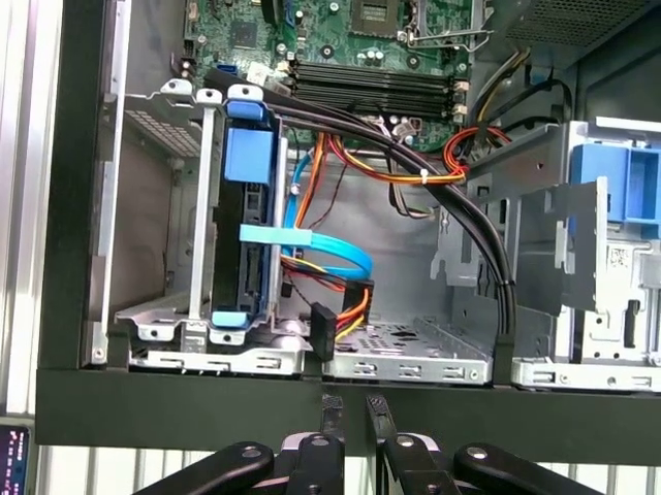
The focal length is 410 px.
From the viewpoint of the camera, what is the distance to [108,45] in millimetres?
187

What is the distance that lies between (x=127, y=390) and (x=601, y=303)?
8.49 inches

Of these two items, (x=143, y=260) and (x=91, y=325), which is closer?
(x=91, y=325)

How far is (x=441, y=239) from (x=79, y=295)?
239mm

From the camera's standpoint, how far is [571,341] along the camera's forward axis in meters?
0.213

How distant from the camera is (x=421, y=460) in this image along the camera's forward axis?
0.101 m

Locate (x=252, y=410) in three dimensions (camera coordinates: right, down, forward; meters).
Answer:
(-0.036, 0.074, 0.190)

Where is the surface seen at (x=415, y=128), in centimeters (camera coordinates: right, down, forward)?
(7.2, -10.5, 34.6)

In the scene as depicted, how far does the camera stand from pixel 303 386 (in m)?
0.191

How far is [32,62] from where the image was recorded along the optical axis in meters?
0.348

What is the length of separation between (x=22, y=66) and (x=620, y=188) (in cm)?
45.3

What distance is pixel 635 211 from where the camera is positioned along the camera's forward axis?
0.206 m

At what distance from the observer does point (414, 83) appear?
13.62 inches

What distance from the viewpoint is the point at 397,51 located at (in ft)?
1.151

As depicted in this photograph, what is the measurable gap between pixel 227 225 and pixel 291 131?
16.3cm

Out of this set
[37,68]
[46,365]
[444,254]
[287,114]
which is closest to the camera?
[46,365]

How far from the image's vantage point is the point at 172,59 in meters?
0.318

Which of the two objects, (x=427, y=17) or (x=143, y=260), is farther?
(x=427, y=17)

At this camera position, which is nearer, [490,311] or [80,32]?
[80,32]

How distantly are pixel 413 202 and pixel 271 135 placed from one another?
0.628 ft

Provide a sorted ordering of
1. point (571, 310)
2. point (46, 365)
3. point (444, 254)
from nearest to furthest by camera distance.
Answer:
point (46, 365) → point (571, 310) → point (444, 254)

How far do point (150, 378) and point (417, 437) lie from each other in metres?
0.129

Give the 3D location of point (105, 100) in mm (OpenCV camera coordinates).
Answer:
(-104, -70, 187)
